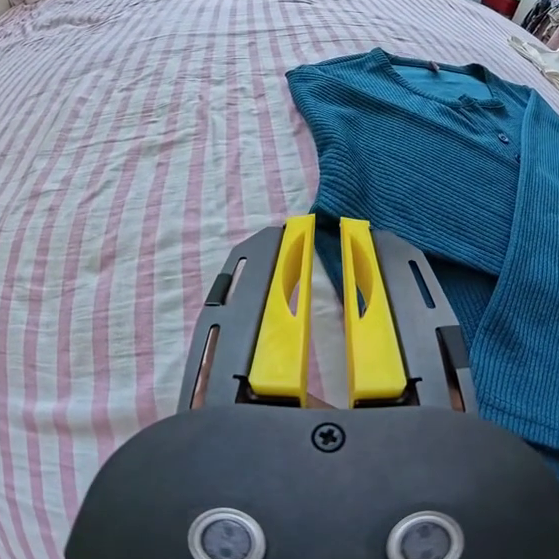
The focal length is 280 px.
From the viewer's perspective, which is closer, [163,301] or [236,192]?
[163,301]

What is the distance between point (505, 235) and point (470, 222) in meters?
0.051

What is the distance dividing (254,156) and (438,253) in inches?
9.46

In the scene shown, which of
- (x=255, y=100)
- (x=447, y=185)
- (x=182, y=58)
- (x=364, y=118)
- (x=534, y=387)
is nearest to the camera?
(x=534, y=387)

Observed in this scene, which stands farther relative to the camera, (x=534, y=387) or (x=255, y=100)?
(x=255, y=100)

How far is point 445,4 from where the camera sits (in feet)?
2.182

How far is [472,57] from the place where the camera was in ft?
1.561

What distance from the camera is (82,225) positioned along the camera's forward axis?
281 millimetres

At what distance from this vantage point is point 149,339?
0.242m

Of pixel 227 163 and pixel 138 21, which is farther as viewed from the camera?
pixel 138 21

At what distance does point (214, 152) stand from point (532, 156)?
49.4 centimetres

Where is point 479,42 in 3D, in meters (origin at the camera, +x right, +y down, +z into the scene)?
(0.640, -0.741, 0.532)

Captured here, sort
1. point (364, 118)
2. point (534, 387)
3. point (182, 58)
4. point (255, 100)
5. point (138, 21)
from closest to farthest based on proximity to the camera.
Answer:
point (534, 387), point (364, 118), point (255, 100), point (182, 58), point (138, 21)

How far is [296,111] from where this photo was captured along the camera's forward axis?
35.8 centimetres

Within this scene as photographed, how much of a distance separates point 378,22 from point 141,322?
0.855m

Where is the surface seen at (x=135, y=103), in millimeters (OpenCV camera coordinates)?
(-245, -267, 367)

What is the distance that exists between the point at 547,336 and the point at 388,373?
0.293m

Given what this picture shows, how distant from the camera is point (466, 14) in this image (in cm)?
64.3

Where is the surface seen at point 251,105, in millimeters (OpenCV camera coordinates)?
(-49, -255, 366)

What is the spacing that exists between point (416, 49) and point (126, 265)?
2.382 feet

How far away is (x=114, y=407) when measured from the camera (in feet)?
0.718

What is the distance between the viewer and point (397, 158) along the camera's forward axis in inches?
11.64

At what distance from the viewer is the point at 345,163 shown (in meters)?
0.264
